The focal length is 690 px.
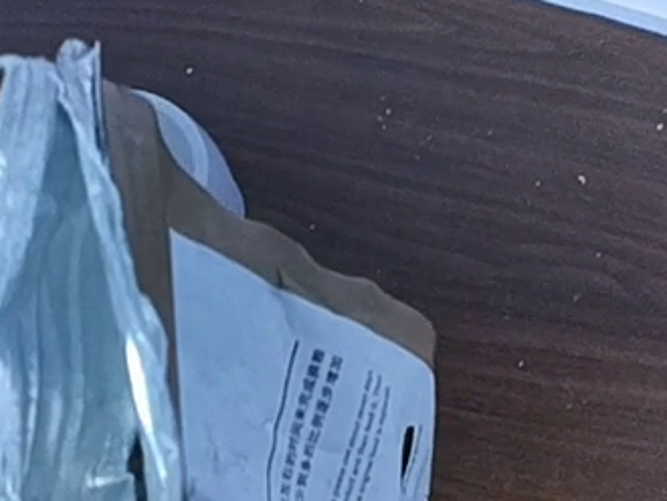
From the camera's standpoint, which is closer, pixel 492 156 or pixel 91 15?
pixel 492 156

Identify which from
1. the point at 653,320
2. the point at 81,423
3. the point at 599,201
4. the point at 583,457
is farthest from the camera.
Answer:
the point at 599,201

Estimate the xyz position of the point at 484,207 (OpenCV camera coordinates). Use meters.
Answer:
(0.095, -0.028, 0.428)

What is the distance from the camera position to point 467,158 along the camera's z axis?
44.4cm

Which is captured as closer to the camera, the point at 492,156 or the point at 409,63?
the point at 492,156

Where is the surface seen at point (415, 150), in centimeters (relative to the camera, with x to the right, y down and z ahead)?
(5.4, -6.5, 44.6)

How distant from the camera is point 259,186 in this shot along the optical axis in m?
0.43

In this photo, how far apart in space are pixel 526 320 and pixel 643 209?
0.12 metres

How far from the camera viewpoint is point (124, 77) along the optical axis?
47.3 centimetres

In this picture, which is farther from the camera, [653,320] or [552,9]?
[552,9]

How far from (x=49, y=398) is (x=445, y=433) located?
31.3cm

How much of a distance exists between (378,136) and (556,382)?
193 millimetres

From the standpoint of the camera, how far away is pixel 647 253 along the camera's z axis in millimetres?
417

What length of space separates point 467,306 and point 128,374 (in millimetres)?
328

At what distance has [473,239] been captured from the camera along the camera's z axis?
0.42m

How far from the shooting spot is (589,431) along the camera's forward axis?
1.209ft

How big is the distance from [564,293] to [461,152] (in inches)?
4.47

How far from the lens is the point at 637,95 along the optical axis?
47.2 centimetres

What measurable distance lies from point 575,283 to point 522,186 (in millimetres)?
72

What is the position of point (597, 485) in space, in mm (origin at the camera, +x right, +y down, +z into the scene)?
(153, 128, 355)

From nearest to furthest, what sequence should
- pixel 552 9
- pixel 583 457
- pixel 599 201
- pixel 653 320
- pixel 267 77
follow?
pixel 583 457
pixel 653 320
pixel 599 201
pixel 267 77
pixel 552 9

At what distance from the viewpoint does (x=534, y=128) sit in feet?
1.49

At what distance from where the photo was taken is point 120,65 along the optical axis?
1.569ft
